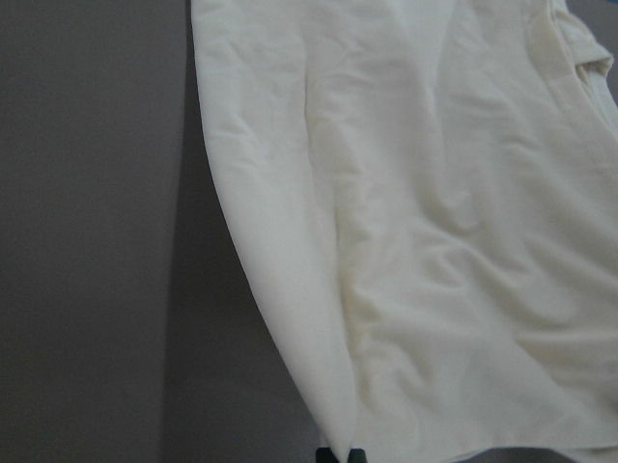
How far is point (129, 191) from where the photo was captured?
254 millimetres

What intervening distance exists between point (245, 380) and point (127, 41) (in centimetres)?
21.0

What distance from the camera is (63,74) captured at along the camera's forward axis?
0.254 meters

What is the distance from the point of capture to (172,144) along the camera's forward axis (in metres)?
0.264

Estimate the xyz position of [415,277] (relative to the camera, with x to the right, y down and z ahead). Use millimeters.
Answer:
(60, 25, 256)

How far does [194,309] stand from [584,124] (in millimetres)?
303

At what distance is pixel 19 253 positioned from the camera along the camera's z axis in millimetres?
234

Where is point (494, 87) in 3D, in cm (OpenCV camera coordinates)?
(13.6, -10.8, 33.0)

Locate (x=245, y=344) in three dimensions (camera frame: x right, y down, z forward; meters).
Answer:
(-0.036, 0.063, 0.257)

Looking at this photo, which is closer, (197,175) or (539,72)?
(197,175)

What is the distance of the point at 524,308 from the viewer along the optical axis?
26.8 cm

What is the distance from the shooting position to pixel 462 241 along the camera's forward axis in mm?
278

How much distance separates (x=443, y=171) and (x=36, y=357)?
25.7cm

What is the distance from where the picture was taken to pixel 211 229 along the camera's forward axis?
262mm

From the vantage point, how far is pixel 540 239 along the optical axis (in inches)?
11.39

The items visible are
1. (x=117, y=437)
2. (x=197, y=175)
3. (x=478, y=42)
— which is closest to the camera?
(x=117, y=437)

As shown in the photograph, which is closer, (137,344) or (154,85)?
(137,344)

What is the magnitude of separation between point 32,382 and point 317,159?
192mm

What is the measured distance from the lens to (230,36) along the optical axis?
0.915 feet

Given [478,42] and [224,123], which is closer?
[224,123]

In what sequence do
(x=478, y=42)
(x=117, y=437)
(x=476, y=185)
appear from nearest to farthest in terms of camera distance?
(x=117, y=437), (x=476, y=185), (x=478, y=42)

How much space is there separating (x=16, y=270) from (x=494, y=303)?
0.265 meters

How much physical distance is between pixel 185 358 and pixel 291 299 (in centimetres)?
11.1
